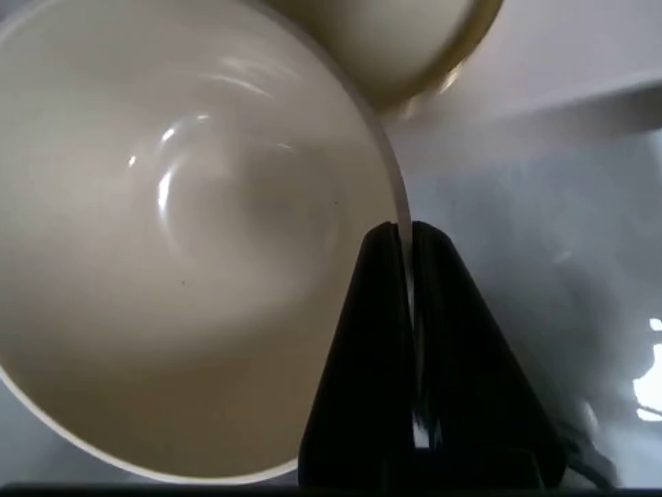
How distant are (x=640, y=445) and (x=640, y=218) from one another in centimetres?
30.3

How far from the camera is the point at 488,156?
588mm

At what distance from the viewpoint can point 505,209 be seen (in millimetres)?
593

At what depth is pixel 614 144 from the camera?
0.53 meters

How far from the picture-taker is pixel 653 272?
20.82 inches

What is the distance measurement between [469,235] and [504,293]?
94 millimetres

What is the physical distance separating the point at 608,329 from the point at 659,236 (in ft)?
0.44

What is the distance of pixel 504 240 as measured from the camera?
23.59 inches

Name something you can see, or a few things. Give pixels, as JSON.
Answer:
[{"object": "bowl", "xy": [168, 220]}]

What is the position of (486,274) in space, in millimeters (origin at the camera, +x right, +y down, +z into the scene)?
(219, 36, 615)

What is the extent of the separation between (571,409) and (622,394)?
6.9 centimetres

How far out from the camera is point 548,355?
1.948 ft

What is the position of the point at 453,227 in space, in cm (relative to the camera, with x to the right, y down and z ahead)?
(17.4, -3.0, 62.5)

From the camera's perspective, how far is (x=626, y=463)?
567 millimetres

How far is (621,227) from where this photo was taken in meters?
0.54
